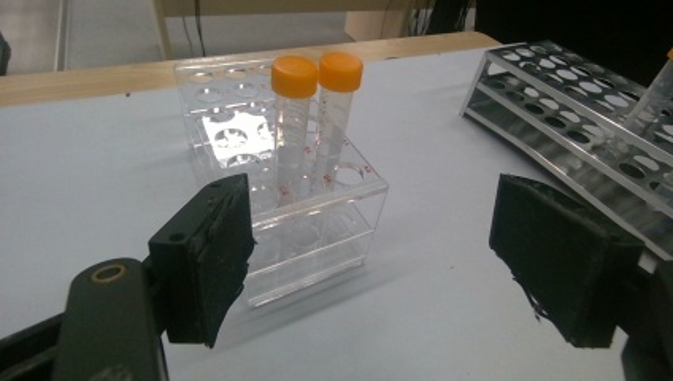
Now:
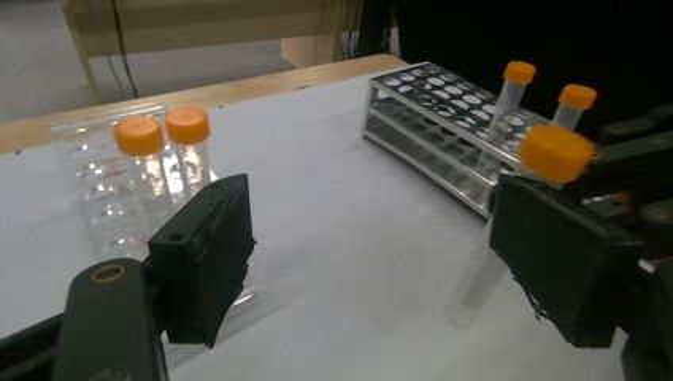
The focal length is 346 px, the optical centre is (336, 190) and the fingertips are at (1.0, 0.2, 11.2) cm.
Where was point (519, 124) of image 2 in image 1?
[666, 115]
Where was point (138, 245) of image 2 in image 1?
[270, 193]
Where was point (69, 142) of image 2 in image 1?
[193, 84]
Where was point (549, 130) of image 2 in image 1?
out of view
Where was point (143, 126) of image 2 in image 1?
[301, 66]
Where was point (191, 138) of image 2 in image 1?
[343, 86]
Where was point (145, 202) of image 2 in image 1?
[281, 150]
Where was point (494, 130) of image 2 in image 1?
[636, 119]
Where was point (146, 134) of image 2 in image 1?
[305, 75]
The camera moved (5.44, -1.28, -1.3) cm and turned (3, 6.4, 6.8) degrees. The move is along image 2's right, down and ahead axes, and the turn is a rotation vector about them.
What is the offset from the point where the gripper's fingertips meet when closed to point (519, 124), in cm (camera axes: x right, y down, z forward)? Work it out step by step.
In image 1: (666, 115)
Lens distortion: small
Corrected for the turn = (666, 115) rotated by (-3, -6.4, -6.8) degrees = (587, 107)
Parallax in x = 587 - 519 = 68 px
Pixels from centre = 587 - 336 = 251 px
Depth = (focal length × move right - pixels from centre × move ahead) / parallax = (346 × 5.44 - 251 × (-1.3)) / 68 = (1882.24 - (-326.3)) / 68 = 2208.54 / 68 = 32.5 cm
Right of the camera ≈ 17.4 cm
Down from the camera ≈ -6.3 cm
From the fingertips = (right, down, depth) - fingertips = (17.4, -6.3, 32.5) - (1.0, 0.2, 11.2) = (16.4, -6.5, 21.3) cm
Would the fingertips close on that exact spot? no
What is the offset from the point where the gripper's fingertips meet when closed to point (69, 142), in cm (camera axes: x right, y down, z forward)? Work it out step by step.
In image 1: (193, 84)
Lens distortion: small
Corrected for the turn = (193, 84) rotated by (-3, -6.4, -6.8) degrees = (137, 119)
Parallax in x = 137 - 69 = 68 px
Pixels from centre = 137 - 336 = -199 px
Depth = (focal length × move right - pixels from centre × move ahead) / parallax = (346 × 5.44 - (-199) × (-1.3)) / 68 = (1882.24 - 258.7) / 68 = 1623.54 / 68 = 23.9 cm
Right of the camera ≈ -18.7 cm
Down from the camera ≈ -3.4 cm
From the fingertips = (right, down, depth) - fingertips = (-18.7, -3.4, 23.9) - (1.0, 0.2, 11.2) = (-19.7, -3.6, 12.7) cm
Would the fingertips close on that exact spot? no
